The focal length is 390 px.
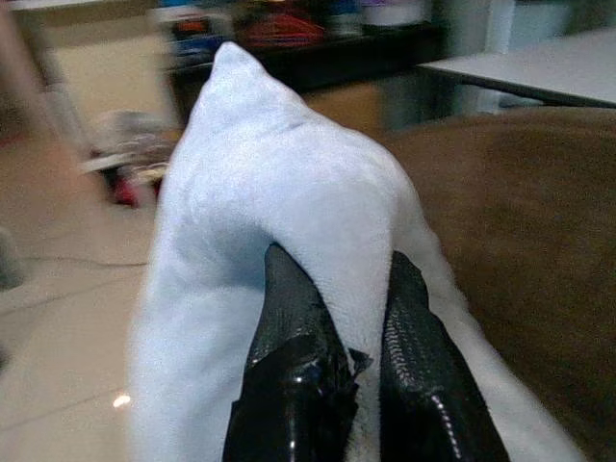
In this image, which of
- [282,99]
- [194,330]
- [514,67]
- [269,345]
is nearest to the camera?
[269,345]

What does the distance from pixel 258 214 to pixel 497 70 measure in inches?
38.31

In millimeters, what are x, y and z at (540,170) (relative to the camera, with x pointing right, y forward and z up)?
(335, 563, 81)

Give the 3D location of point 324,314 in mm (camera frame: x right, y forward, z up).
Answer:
(3, 62, -14)

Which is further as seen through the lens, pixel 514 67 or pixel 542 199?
pixel 514 67

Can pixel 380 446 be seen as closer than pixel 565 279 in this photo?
Yes

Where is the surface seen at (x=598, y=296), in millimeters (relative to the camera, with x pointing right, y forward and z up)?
(367, 494, -89)

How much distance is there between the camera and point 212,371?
0.109 meters

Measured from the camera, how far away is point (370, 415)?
6.0 centimetres

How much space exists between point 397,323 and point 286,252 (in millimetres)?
24

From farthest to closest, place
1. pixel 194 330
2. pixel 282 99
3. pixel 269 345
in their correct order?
pixel 282 99, pixel 194 330, pixel 269 345

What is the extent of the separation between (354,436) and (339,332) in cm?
1.6

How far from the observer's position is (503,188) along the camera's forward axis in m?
0.594

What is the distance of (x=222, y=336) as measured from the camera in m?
0.112

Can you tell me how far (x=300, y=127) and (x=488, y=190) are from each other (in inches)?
22.39

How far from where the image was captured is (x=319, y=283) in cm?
6.6

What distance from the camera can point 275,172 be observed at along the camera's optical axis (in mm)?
91

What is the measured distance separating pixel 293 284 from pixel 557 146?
0.619 metres

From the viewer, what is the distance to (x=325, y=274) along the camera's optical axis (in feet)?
0.217

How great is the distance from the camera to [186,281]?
0.419 ft

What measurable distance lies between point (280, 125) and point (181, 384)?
0.085 m

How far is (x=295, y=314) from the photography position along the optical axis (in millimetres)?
62

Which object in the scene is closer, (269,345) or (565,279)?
(269,345)
